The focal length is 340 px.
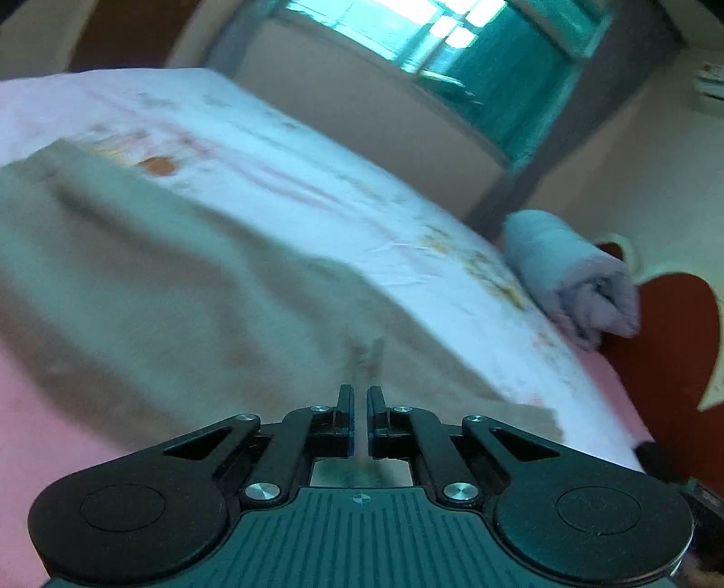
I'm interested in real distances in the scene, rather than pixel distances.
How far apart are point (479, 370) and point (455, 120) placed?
5.479ft

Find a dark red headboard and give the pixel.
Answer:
[670,343]

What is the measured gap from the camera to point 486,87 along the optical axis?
159.6cm

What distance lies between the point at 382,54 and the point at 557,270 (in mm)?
1391

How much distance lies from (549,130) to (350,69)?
3.716 feet

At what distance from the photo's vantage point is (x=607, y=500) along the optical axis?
4.8cm

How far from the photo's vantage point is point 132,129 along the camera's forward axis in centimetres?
32.8

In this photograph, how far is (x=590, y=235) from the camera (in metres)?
1.553

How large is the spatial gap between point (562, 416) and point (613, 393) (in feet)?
2.387

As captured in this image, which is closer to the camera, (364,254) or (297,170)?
(364,254)

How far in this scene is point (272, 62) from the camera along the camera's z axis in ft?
4.371

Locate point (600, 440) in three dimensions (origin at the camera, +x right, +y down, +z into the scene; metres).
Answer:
(0.463, 0.243, 0.501)

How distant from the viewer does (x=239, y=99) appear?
2.766 feet

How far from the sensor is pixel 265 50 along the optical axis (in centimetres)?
129.3

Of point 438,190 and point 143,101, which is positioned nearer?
point 143,101

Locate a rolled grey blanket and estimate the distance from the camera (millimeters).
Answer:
(574, 281), 943 millimeters

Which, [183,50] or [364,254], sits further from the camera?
[183,50]

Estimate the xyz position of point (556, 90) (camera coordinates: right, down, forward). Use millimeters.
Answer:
(1169, -1334, 1432)

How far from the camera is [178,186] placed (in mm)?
299
